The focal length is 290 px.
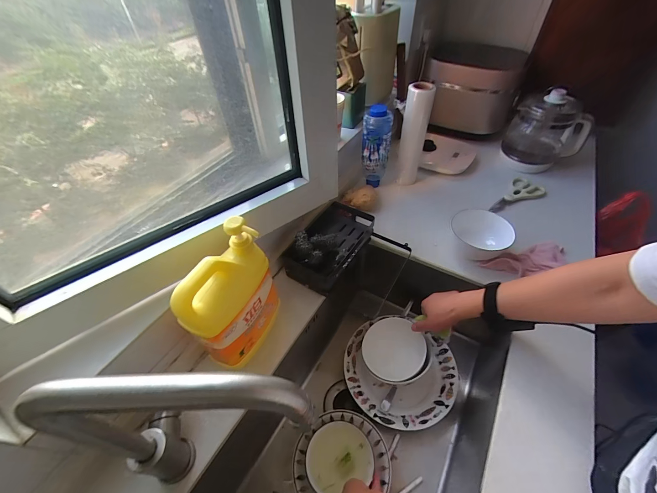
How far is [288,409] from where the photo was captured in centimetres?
20.8

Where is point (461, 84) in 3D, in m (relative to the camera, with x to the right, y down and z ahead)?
(0.412, -0.502, 0.896)

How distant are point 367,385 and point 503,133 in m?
0.878

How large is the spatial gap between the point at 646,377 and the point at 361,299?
2.124ft

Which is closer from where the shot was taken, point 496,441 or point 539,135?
point 496,441

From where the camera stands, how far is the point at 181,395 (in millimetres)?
190

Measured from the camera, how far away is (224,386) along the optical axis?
193 mm

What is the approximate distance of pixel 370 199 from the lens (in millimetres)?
736

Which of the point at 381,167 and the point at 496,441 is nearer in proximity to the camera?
the point at 496,441

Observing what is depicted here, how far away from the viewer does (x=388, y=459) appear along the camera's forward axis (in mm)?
553

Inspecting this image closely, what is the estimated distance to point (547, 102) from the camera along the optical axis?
78.3cm

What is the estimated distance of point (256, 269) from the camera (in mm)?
434

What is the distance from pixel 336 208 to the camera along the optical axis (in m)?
0.692

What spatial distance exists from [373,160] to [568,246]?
0.521m

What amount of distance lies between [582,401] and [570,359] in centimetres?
5.6

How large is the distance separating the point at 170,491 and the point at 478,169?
0.991m

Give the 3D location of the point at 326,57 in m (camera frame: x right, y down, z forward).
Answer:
(-0.003, -0.407, 0.625)

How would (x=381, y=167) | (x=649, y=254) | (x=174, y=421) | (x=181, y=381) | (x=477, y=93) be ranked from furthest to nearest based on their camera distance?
(x=477, y=93) → (x=381, y=167) → (x=174, y=421) → (x=649, y=254) → (x=181, y=381)

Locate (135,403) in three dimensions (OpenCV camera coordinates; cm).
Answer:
(-12.4, 10.1, 18.6)

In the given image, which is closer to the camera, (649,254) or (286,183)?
(649,254)

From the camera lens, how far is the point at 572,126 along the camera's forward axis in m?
0.788

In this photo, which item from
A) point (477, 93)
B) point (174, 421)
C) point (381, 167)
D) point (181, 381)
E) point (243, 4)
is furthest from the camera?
point (477, 93)

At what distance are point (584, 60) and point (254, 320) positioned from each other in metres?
1.064
